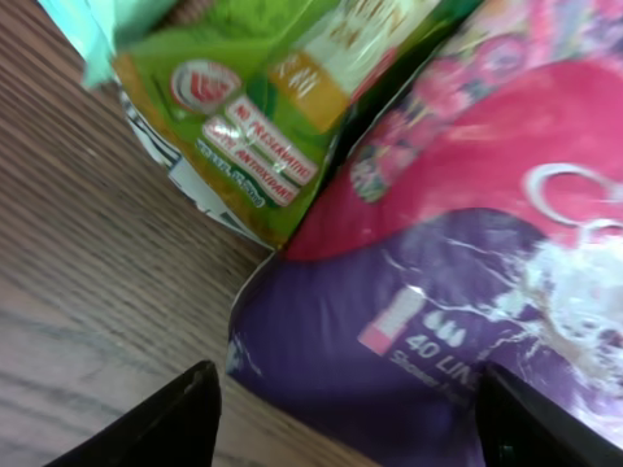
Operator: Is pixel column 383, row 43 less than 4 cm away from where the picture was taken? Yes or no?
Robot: no
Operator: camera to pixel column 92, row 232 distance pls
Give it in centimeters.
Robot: 13.2
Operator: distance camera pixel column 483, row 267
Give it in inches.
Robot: 3.2
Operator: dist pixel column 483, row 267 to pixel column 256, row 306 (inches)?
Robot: 1.9
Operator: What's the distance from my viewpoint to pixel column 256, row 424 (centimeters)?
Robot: 14.7
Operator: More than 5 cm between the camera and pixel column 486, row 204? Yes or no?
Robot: yes
